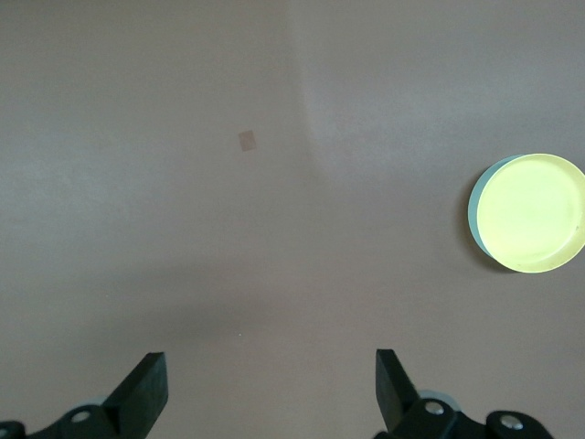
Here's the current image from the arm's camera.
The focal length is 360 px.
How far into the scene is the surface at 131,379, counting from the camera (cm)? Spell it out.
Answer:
Thirteen centimetres.
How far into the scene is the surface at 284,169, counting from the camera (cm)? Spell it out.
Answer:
Fifty-six centimetres.
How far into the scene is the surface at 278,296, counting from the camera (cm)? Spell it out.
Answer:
Fifty-eight centimetres.
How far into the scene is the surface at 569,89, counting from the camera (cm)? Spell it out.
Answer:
Fifty-six centimetres.
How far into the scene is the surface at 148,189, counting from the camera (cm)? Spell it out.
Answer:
Fifty-six centimetres.
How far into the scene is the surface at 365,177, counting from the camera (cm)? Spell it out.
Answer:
Fifty-seven centimetres.
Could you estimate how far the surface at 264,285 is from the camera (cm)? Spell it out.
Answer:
Fifty-eight centimetres.
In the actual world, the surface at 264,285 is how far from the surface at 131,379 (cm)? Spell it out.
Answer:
Forty-six centimetres.
